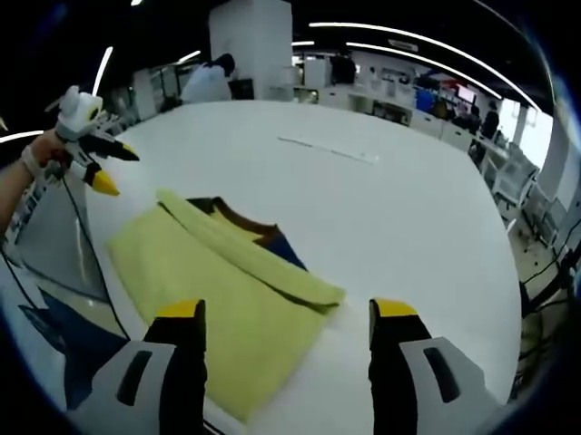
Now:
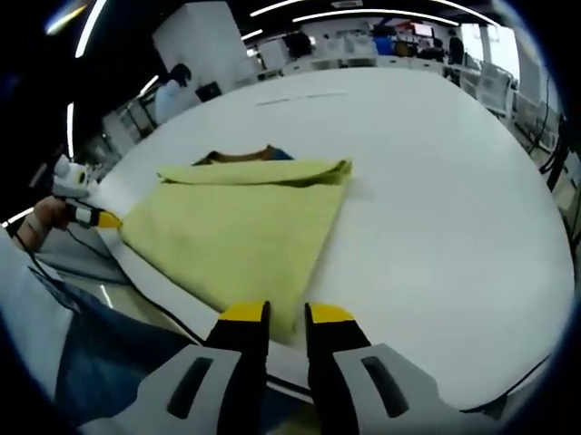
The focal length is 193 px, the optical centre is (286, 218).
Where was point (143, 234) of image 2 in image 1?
[130, 265]
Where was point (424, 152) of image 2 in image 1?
[419, 287]
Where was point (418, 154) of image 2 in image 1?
[412, 288]
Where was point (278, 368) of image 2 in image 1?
[233, 433]
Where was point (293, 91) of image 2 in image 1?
[321, 135]
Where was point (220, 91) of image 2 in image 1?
[252, 92]
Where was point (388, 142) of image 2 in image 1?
[391, 264]
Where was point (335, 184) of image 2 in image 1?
[321, 313]
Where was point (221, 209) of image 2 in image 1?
[209, 288]
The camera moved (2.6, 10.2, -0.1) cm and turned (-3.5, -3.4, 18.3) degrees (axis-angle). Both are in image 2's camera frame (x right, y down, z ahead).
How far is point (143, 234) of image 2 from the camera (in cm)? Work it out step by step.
Match in image 1: (130, 265)
Lens distortion: too large to triangulate
Depth by eye ≈ 23.4 cm
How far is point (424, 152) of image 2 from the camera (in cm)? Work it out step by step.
Match in image 1: (419, 287)
Lens distortion: too large to triangulate
Depth by eye ≈ 18.8 cm
